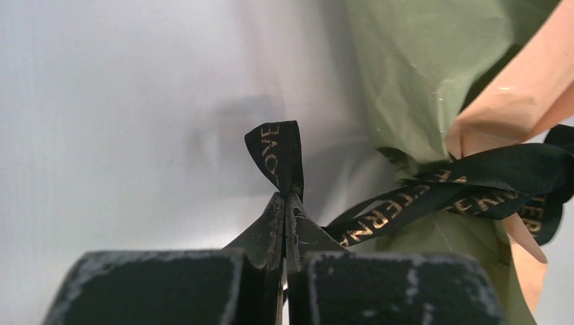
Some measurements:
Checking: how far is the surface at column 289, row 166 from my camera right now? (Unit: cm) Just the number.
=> 13.8
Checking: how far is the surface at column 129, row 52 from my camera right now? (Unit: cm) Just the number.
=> 14.9
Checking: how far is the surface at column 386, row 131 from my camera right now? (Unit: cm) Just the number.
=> 15.0
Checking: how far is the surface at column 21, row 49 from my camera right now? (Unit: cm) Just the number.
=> 13.5
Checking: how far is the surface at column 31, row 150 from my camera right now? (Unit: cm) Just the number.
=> 13.9
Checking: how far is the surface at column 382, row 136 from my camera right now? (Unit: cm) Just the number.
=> 15.5
